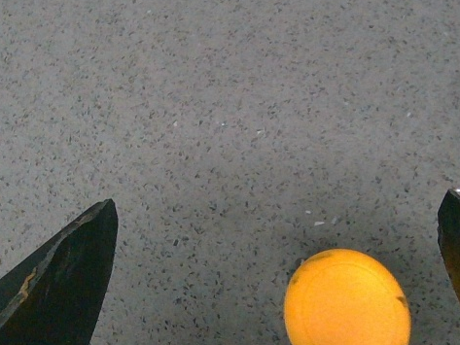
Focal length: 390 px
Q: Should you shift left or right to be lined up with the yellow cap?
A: Right.
